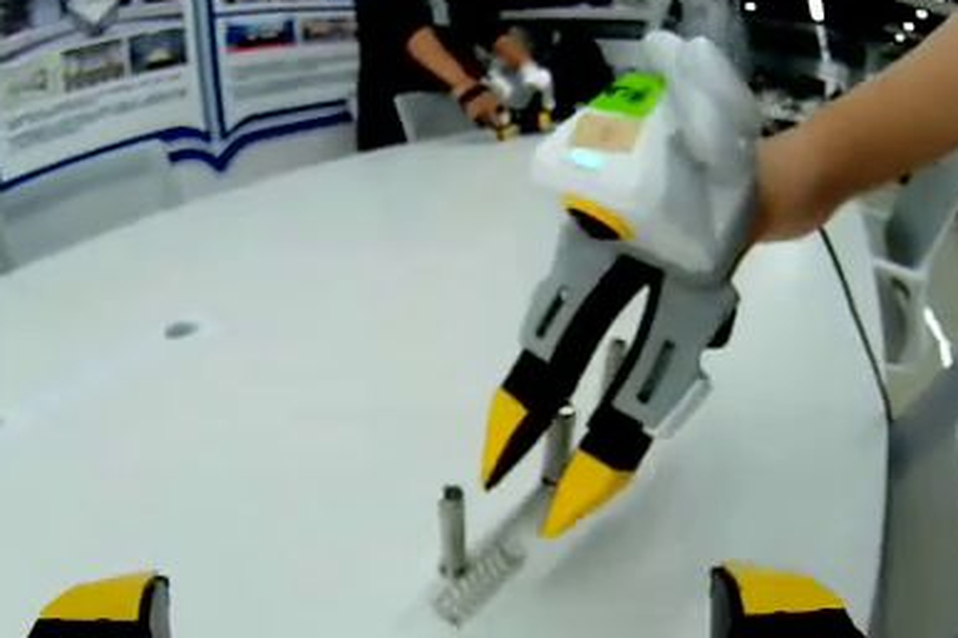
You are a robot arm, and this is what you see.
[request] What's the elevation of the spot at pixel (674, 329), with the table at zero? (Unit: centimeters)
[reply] 13.1
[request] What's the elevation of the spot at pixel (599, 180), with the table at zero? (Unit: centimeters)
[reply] 19.1
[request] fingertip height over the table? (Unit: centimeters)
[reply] 12.0
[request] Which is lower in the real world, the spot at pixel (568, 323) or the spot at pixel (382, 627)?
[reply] spot at pixel (382, 627)
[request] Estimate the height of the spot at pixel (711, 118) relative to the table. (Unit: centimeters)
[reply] 21.5
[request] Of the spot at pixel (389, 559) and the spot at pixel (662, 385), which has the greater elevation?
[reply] spot at pixel (662, 385)
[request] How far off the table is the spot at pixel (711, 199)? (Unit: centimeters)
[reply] 18.7
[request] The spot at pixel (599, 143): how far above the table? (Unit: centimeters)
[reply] 20.2
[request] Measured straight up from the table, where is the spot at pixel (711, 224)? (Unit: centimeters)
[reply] 17.9
